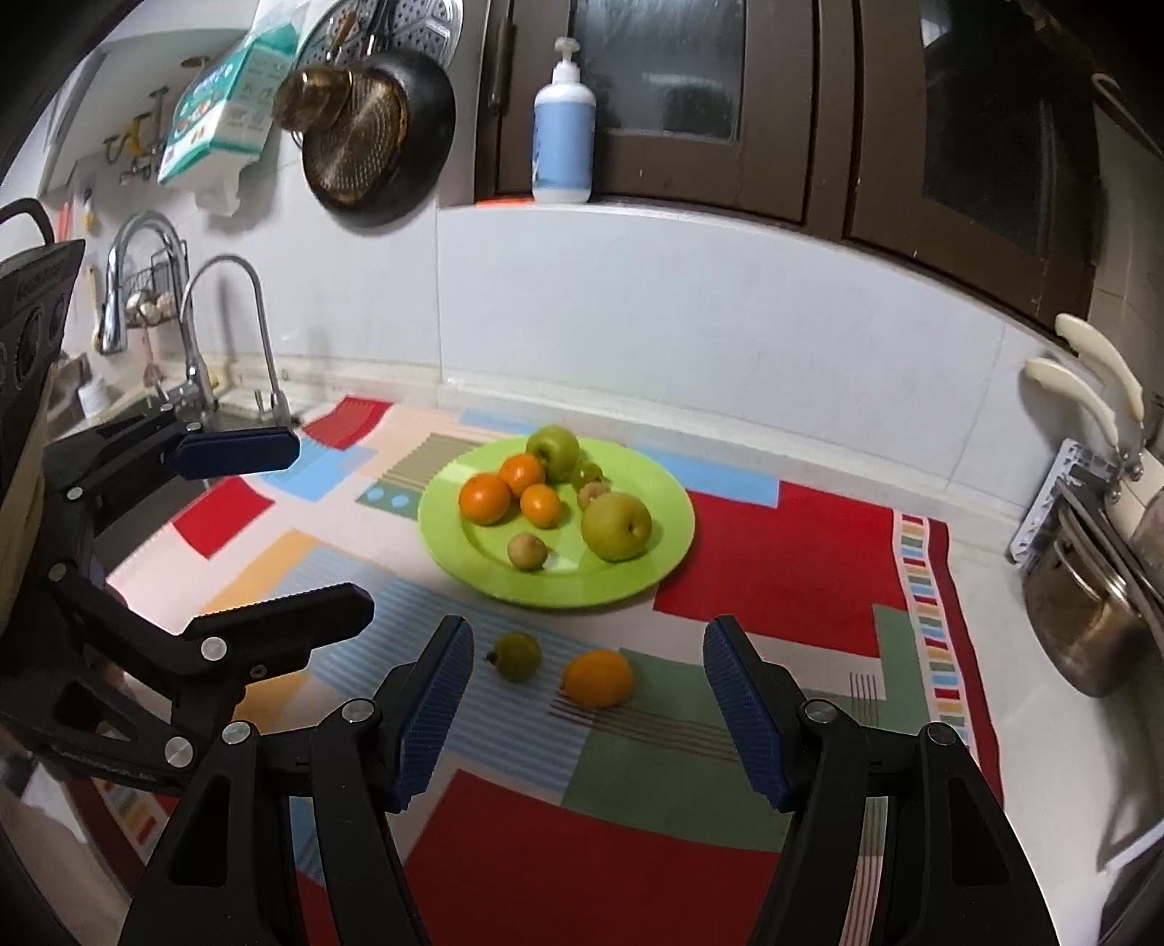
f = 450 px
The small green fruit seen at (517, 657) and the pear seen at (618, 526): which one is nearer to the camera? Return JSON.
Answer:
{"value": "small green fruit"}
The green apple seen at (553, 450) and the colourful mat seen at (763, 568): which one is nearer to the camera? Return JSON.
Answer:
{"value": "colourful mat"}
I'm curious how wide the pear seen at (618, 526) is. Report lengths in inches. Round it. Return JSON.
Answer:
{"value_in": 2}
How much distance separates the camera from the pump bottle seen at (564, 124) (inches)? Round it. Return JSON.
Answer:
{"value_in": 12}
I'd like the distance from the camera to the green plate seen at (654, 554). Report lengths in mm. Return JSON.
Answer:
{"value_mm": 319}
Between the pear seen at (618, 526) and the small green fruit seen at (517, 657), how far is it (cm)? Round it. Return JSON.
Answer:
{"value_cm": 11}
